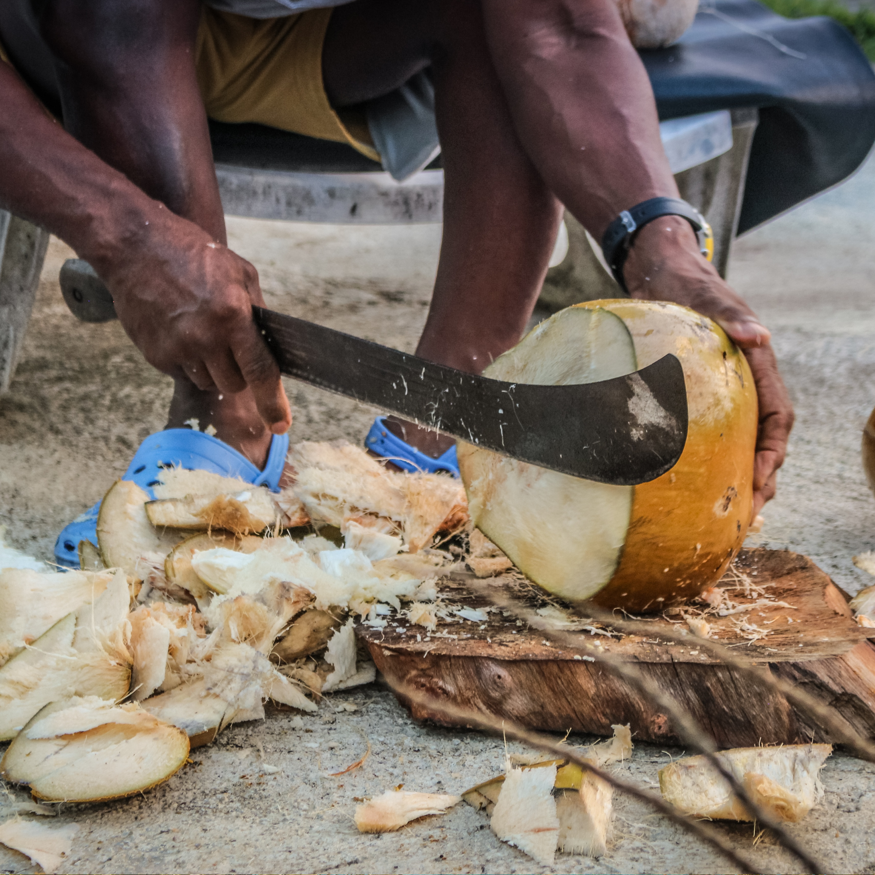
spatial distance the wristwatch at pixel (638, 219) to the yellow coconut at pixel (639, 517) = 29.6 cm
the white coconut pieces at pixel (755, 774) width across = 4.2 cm
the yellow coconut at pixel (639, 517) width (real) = 20.2 cm
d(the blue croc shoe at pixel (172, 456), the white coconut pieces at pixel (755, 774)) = 53.6 cm
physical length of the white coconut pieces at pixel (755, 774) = 9.4 cm
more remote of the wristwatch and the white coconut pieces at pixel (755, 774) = the wristwatch
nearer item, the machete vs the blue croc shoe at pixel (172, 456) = the machete
